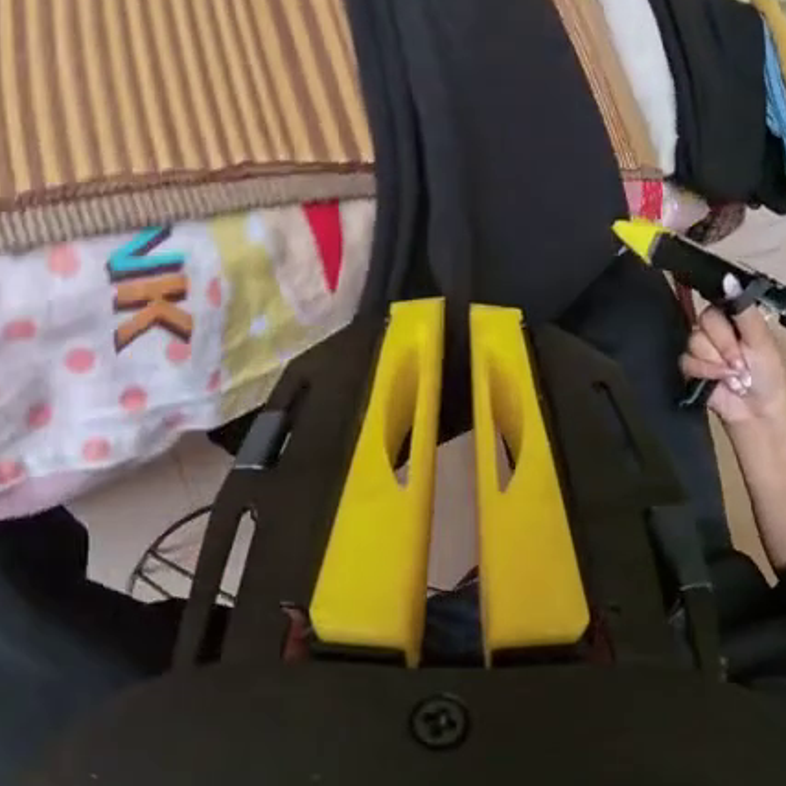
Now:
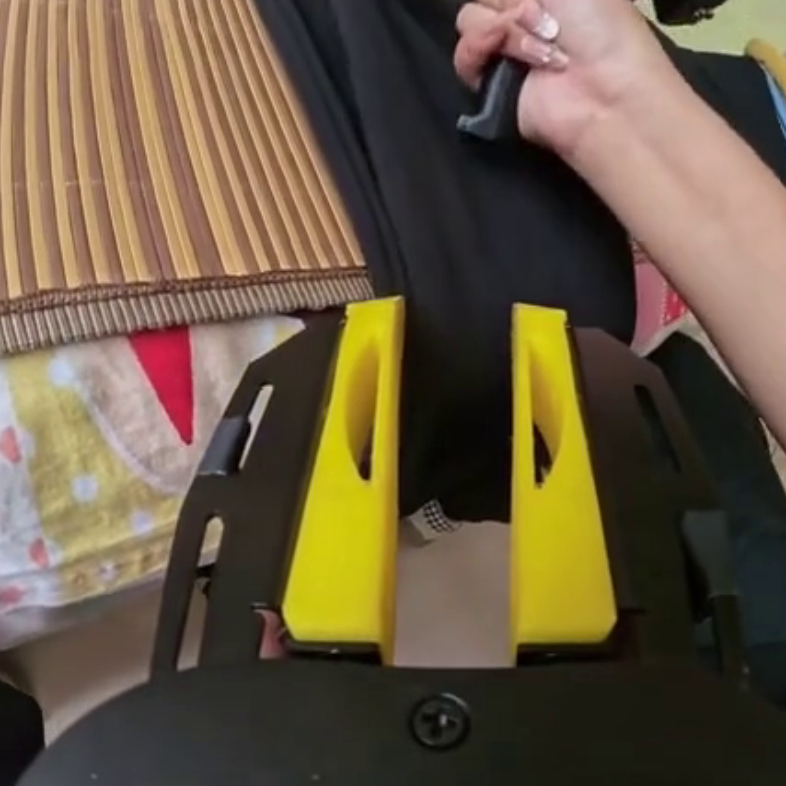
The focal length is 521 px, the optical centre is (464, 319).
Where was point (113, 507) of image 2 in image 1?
[273, 341]
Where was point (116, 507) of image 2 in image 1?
[275, 341]
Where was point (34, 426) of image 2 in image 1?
[233, 276]
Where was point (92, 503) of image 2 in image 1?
[261, 338]
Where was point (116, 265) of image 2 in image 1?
[291, 144]
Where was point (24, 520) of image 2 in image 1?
[213, 353]
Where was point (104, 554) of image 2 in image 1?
[257, 381]
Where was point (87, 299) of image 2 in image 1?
[274, 171]
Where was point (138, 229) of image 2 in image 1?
[303, 113]
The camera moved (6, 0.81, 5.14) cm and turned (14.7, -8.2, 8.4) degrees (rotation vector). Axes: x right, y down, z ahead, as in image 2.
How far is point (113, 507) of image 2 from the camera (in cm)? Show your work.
In image 1: (273, 341)
Lens distortion: too large to triangulate
Depth ≈ 11.7 cm
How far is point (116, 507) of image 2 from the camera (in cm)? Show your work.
In image 1: (275, 341)
Lens distortion: too large to triangulate
Depth ≈ 11.8 cm
